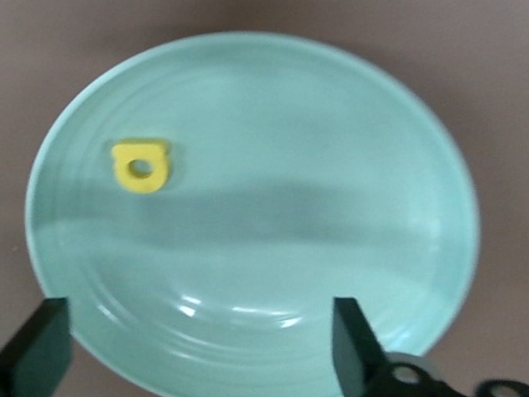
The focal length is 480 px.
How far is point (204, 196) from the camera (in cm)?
22.5
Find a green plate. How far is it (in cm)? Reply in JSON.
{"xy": [329, 175], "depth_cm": 21.6}
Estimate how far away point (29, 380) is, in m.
0.122
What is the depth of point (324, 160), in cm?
21.3
